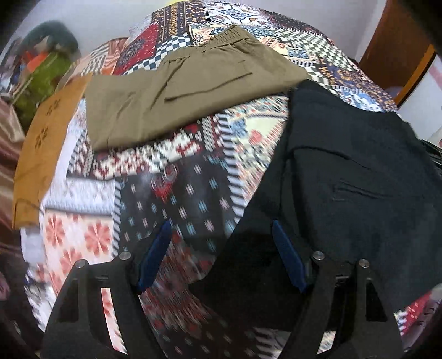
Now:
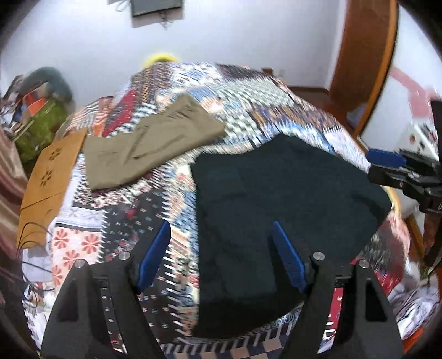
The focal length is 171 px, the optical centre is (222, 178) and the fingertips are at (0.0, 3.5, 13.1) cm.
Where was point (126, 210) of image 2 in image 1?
[153, 183]
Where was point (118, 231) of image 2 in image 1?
[142, 221]
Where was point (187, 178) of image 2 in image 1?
[269, 141]
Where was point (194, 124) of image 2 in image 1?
[261, 63]
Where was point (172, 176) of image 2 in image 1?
[240, 133]
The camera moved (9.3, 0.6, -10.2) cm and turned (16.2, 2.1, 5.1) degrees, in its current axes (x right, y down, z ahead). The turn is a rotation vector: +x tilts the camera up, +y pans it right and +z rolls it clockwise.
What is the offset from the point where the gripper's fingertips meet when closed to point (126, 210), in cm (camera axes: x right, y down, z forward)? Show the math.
Same point in image 1: (153, 183)
Lens distortion: too large to triangulate
Depth ≈ 27.1 cm
Right of the camera ≈ -17.4 cm
Down from the camera ≈ 5.7 cm
Offset = (right, down, depth) - fingertips = (-17.4, 5.7, 27.1) - (0.0, 3.5, 13.1) = (-17.4, 2.2, 14.0) cm
Would the fingertips close on that exact spot? no
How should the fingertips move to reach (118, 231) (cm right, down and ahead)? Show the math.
Same point in image 1: (142, 221)
Lens distortion: too large to triangulate
Depth ≈ 24.3 cm
Right of the camera ≈ -17.7 cm
Down from the camera ≈ 9.1 cm
Offset = (right, down, depth) - fingertips = (-17.7, 9.1, 24.3) - (0.0, 3.5, 13.1) = (-17.7, 5.6, 11.2) cm
Would the fingertips close on that exact spot? no
